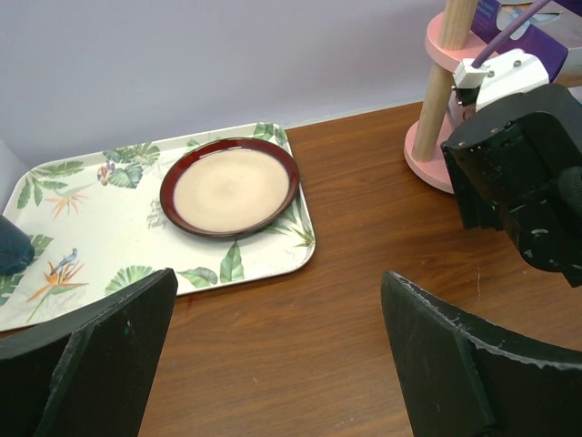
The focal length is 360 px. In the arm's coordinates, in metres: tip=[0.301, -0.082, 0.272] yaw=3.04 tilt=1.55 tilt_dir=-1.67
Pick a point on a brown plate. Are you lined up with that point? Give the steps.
Brown plate: at (228, 186)
Going straight down, the gripper lands at: (312, 417)
Gap right in the picture ≈ -0.112 m
Gap up in the picture ≈ 0.307 m
Picture right, in the arm's axes = (cos(yaw), sin(yaw)) = (cos(3.04), sin(3.04)) = (-0.995, 0.101)
Picture up, in the arm's axes = (-sin(yaw), cos(yaw)) = (-0.101, -0.995)
Move = gap right × picture right + gap up × picture up = -0.112 × (-0.995, 0.101) + 0.307 × (-0.101, -0.995) = (0.080, -0.317) m
Goal = tip + move = (0.301, -0.082) + (0.080, -0.317) = (0.381, -0.399) m
Distance to move = √(0.080² + (-0.317)²) = 0.327 m
Lined up (within 0.02 m)? 0.327 ≥ 0.02, so no
